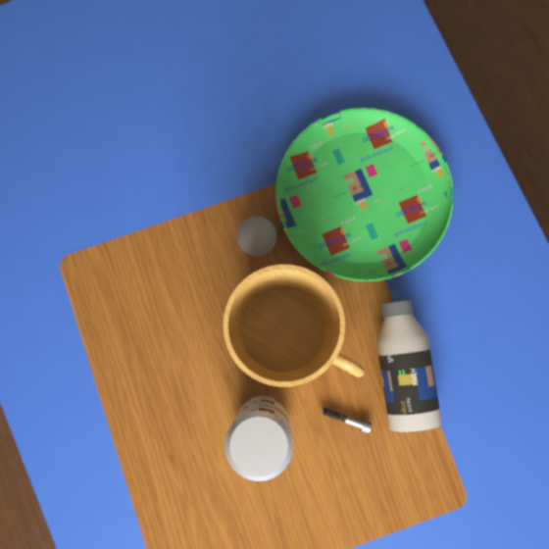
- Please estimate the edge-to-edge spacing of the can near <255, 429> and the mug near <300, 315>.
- approx. 0.02 metres
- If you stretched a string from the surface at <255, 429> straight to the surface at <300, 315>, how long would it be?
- approx. 0.16 metres
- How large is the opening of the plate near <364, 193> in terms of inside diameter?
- approx. 0.18 metres
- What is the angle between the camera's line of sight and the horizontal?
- approx. 83°
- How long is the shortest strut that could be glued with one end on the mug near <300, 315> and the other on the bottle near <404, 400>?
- approx. 0.03 metres
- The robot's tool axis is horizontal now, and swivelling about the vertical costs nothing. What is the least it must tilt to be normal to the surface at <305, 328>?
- approx. 90°
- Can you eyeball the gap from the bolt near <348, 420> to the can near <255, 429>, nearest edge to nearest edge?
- approx. 0.03 metres
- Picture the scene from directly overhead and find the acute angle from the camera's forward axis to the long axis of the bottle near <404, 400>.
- approx. 6°
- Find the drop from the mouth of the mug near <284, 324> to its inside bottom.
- approx. 0.12 metres
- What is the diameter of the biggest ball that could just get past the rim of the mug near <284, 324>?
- approx. 0.09 metres
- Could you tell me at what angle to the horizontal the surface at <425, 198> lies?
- approx. 3°
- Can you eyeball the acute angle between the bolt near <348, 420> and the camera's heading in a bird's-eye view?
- approx. 69°
